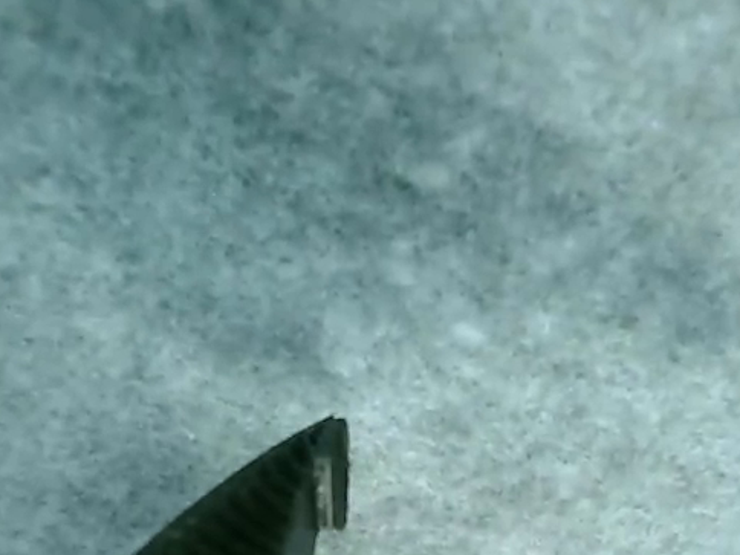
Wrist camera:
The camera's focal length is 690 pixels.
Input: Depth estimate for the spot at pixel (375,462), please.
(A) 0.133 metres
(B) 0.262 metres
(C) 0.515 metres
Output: A
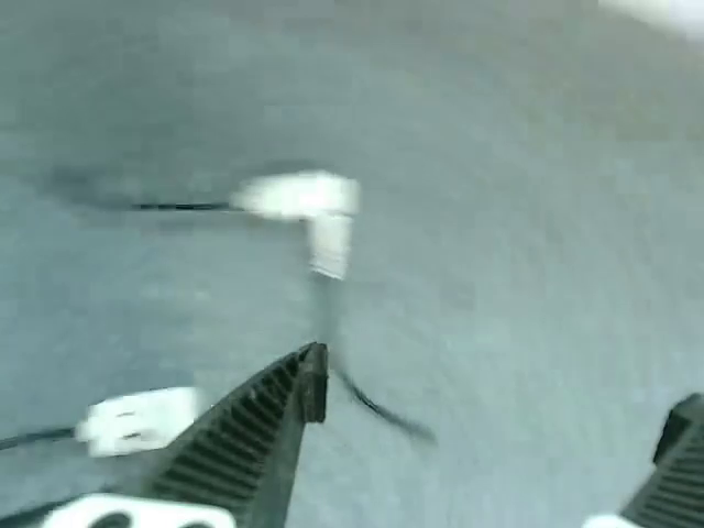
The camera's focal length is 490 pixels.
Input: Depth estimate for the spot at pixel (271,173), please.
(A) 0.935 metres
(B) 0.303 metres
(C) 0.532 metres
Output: B
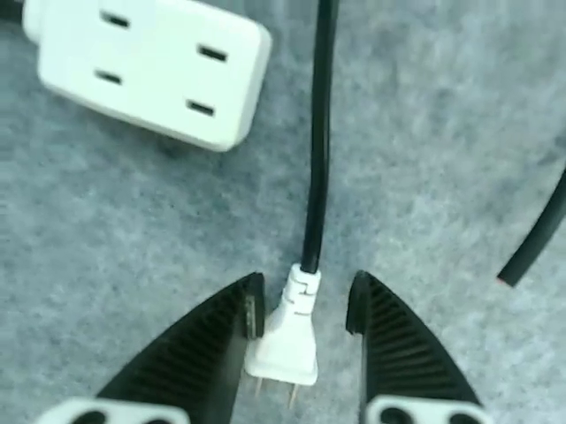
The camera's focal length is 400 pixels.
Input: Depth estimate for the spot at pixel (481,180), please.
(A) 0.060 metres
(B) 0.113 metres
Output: B
